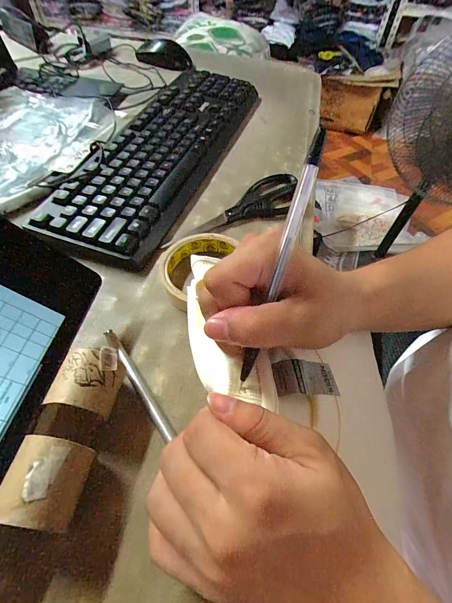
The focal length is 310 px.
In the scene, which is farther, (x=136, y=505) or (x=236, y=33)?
(x=236, y=33)

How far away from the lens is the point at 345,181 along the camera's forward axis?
6.002ft

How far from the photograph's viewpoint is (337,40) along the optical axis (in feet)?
7.017

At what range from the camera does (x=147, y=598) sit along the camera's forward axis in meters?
0.170

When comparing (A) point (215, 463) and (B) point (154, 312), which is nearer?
(A) point (215, 463)

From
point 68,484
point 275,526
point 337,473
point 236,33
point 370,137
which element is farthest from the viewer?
point 370,137

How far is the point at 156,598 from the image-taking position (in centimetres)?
17.0

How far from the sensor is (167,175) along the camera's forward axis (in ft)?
1.235

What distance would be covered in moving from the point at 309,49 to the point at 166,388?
2.591 m

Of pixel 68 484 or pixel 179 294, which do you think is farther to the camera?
pixel 179 294

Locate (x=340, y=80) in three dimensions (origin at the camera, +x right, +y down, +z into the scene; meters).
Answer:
(0.709, -1.368, 1.902)

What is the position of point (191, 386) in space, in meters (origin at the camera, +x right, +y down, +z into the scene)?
(-0.027, 0.068, 0.245)

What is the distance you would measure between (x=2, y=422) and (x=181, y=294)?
0.503 feet

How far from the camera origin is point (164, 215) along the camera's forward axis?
349 millimetres

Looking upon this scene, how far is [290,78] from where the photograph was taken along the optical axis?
2.244 ft

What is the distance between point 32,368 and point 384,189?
2.056 metres

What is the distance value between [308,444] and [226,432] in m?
0.042

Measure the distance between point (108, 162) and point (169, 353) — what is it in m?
0.269

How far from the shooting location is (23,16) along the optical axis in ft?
2.090

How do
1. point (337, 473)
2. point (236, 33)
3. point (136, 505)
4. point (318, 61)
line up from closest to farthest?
point (337, 473)
point (136, 505)
point (236, 33)
point (318, 61)

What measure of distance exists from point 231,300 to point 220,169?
316 mm

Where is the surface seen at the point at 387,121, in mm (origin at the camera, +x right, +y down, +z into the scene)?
(1088, -1215, 2072)

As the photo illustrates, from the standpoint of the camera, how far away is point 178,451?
15.3 centimetres
